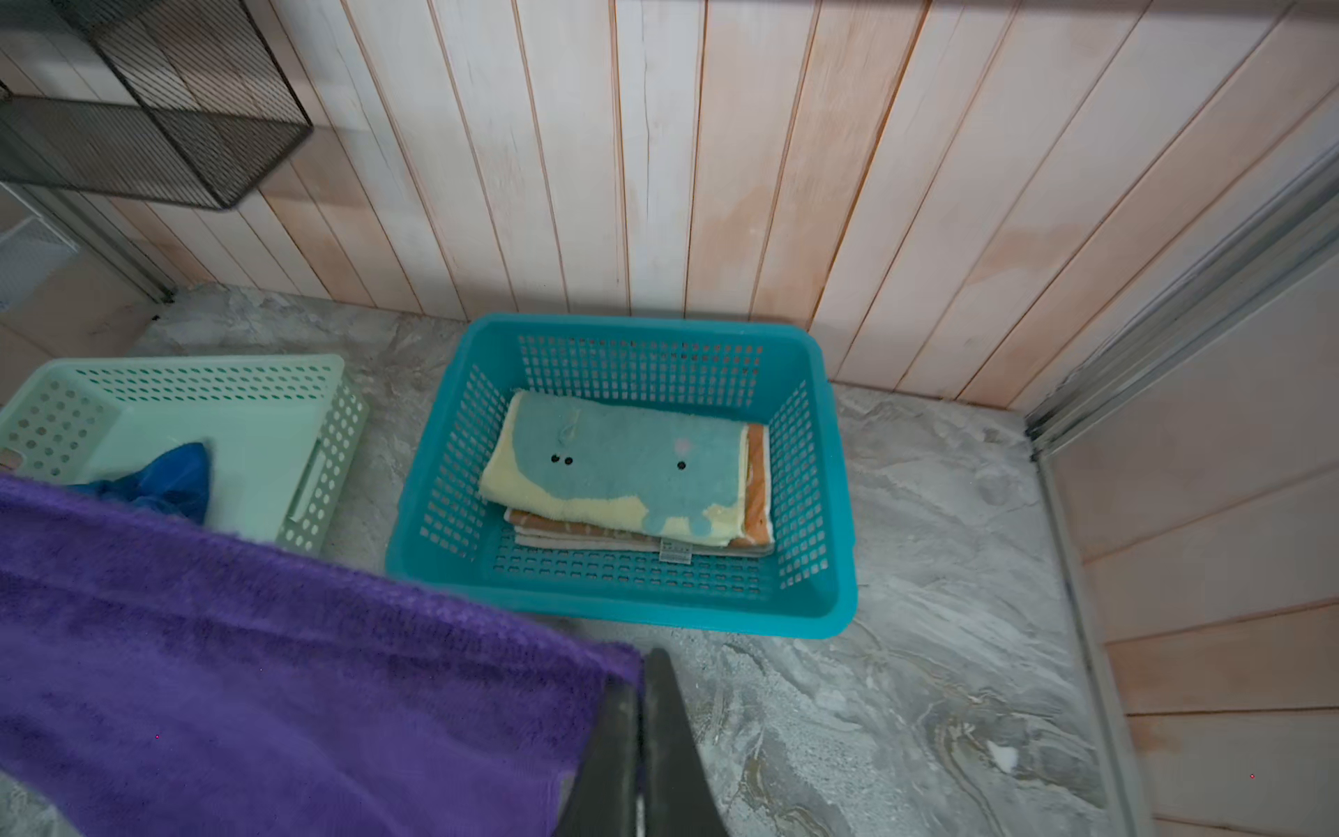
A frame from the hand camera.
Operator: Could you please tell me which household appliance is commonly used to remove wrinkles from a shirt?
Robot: An iron
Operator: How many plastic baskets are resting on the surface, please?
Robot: Two baskets
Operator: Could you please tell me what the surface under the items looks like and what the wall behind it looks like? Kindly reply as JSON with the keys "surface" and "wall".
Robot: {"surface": "grey marble-patterned", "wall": "pale wood-look planks"}
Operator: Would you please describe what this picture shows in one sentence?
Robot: A gripper holds up a purple cloth in front of a teal basket of folded towels, with a pale green basket containing a blue cloth to the left.
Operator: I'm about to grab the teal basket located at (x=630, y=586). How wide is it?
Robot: 35.8 centimetres
